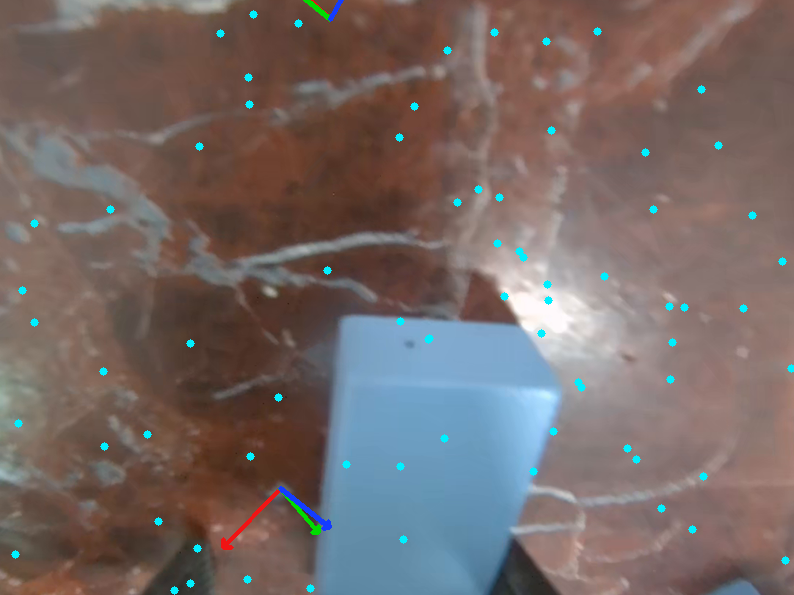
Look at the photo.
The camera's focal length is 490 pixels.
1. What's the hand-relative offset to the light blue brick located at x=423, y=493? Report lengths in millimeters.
right 11 mm, up 31 mm and back 12 mm
